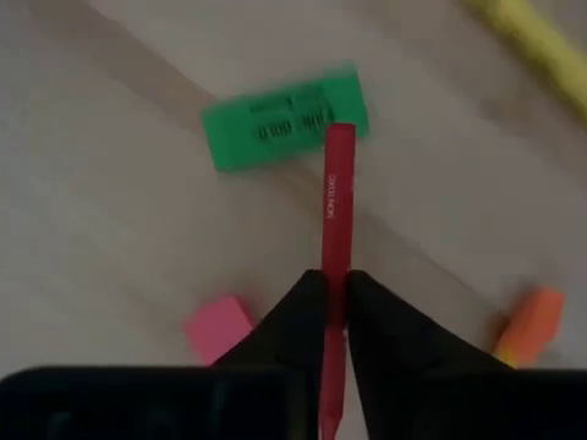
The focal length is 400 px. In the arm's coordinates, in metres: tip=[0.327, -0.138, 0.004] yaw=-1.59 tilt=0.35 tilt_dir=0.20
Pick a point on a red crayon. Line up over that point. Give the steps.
Red crayon: pixel (336, 208)
Where the gripper would land: (342, 283)
Error right in the picture ≈ -0.001 m
Error up in the picture ≈ 0.023 m
Picture right, in the arm's axes = (cos(yaw), sin(yaw)) = (cos(-1.59), sin(-1.59)) = (-0.019, -1.000)
Picture up, in the arm's axes = (-sin(yaw), cos(yaw)) = (1.000, -0.019)
Move = error right × picture right + error up × picture up = -0.001 × (-0.019, -1.000) + 0.023 × (1.000, -0.019) = (0.023, 0.001) m
New position = tip + move = (0.327, -0.138) + (0.023, 0.001) = (0.350, -0.137) m
Length of the move = √(0.023² + 0.001²) = 0.023 m
Lined up already (within 0.02 m)? 0.023 ≥ 0.02, so no
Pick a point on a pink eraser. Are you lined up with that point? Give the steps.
Pink eraser: pixel (219, 329)
Where the gripper would land: (342, 283)
Error right in the picture ≈ -0.038 m
Error up in the picture ≈ -0.014 m
Picture right, in the arm's axes = (cos(yaw), sin(yaw)) = (cos(-1.59), sin(-1.59)) = (-0.019, -1.000)
Picture up, in the arm's axes = (-sin(yaw), cos(yaw)) = (1.000, -0.019)
Move = error right × picture right + error up × picture up = -0.038 × (-0.019, -1.000) + (-0.014) × (1.000, -0.019) = (-0.013, 0.038) m
New position = tip + move = (0.327, -0.138) + (-0.013, 0.038) = (0.314, -0.100) m
Length of the move = √((-0.013)² + 0.038²) = 0.040 m
Lined up (within 0.02 m)? 0.040 ≥ 0.02, so no
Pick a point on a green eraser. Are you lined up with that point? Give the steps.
Green eraser: pixel (285, 117)
Where the gripper would land: (342, 283)
Error right in the picture ≈ -0.017 m
Error up in the picture ≈ 0.051 m
Picture right, in the arm's axes = (cos(yaw), sin(yaw)) = (cos(-1.59), sin(-1.59)) = (-0.019, -1.000)
Picture up, in the arm's axes = (-sin(yaw), cos(yaw)) = (1.000, -0.019)
Move = error right × picture right + error up × picture up = -0.017 × (-0.019, -1.000) + 0.051 × (1.000, -0.019) = (0.051, 0.016) m
New position = tip + move = (0.327, -0.138) + (0.051, 0.016) = (0.378, -0.122) m
Length of the move = √(0.051² + 0.016²) = 0.053 m
Lined up (within 0.02 m)? 0.053 ≥ 0.02, so no
